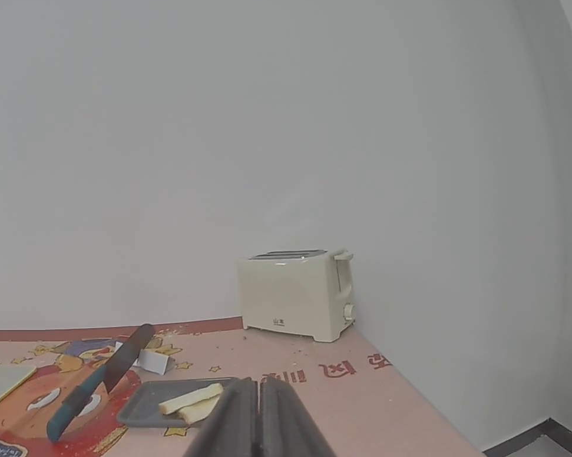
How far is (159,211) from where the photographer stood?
2.412ft

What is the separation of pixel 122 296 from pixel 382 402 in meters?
0.668

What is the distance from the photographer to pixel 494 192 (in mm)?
831

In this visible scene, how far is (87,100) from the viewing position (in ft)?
2.312

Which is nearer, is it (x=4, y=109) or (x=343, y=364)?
(x=343, y=364)

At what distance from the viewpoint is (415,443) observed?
0.866 ft

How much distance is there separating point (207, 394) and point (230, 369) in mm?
131

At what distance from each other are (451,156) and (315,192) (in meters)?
0.418

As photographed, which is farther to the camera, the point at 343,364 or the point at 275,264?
the point at 275,264

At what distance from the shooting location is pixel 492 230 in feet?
2.735

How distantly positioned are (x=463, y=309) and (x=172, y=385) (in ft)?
2.673

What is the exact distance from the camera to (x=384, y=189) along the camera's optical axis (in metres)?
0.795

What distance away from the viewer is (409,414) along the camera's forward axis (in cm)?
31.3

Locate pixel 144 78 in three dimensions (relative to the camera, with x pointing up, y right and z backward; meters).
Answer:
(0.408, -0.377, -0.722)

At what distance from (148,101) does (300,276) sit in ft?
1.958

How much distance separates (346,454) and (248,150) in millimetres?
671

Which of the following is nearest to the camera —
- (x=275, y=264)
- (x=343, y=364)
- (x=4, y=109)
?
(x=343, y=364)

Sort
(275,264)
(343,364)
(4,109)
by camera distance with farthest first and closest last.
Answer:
(4,109), (275,264), (343,364)

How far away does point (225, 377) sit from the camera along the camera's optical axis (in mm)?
431

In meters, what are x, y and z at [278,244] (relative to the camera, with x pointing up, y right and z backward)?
(-0.041, -0.019, -0.770)

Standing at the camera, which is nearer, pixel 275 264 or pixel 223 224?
pixel 275 264

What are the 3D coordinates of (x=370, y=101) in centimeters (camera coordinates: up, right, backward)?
(34.4, 23.4, -78.7)

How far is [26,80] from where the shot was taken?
2.226 feet
